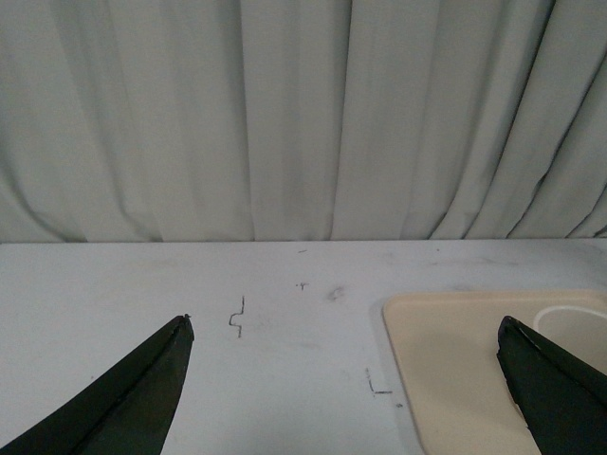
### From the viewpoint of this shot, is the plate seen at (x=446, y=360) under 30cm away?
No.

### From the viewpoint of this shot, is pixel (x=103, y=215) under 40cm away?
No.

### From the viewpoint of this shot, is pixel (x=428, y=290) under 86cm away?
Yes.

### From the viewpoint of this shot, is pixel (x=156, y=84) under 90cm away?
Yes.

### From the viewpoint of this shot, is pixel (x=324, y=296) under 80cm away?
Yes.

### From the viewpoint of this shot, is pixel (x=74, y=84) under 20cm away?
No.

